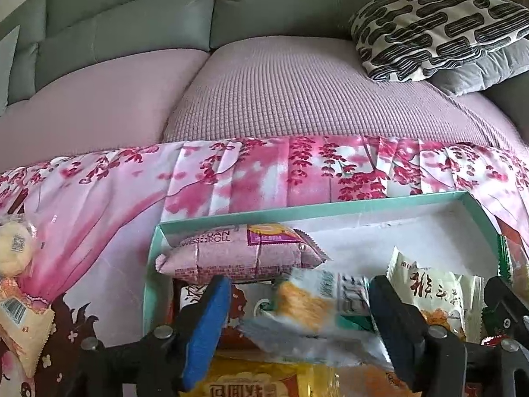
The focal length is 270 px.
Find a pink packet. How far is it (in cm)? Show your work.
Position in the image: (245, 253)
Endpoints: (238, 225), (243, 282)
Apparent size = sqrt((243 - 238)**2 + (282 - 225)**2) = 57 px
Physical size ~ 3.6 cm
Depth = focal length * physical size / apparent size = 270 * 3.6 / 57 = 17.1 cm
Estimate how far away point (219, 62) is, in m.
0.521
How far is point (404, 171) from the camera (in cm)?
28.5
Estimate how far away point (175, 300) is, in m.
0.151
